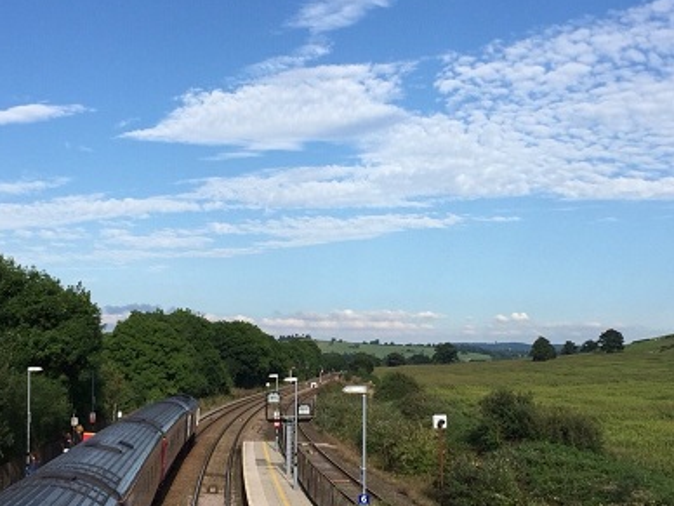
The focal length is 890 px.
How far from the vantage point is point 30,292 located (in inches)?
2095

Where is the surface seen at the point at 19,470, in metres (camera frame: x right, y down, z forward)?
(-14.35, 9.84, 39.58)

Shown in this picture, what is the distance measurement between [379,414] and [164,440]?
2768 cm

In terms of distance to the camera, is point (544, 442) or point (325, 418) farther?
point (325, 418)

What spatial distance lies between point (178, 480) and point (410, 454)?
37.0 feet

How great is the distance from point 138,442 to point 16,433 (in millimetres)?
17399

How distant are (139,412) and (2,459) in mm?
6372

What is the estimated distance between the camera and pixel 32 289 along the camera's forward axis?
53.6 metres

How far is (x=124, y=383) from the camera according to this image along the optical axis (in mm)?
75609

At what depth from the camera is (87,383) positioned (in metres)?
61.3

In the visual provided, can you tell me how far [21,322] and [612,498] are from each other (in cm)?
3645

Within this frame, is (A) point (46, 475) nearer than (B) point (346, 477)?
Yes

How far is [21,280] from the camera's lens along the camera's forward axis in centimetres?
5395

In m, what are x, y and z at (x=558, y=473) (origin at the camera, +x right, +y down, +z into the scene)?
(8.31, 8.31, 33.25)

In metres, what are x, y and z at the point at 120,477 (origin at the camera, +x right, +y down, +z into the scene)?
(-5.09, 5.28, 20.63)

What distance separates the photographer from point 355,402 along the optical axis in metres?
74.1

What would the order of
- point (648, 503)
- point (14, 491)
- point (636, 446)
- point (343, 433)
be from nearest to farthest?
point (14, 491), point (648, 503), point (636, 446), point (343, 433)

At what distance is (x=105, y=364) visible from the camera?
230ft

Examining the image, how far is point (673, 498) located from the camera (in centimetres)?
2814

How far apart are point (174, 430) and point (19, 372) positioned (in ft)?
39.1

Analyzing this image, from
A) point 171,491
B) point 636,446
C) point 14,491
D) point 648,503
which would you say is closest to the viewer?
point 14,491

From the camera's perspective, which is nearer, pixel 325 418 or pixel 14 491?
pixel 14 491

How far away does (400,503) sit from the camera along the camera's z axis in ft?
111
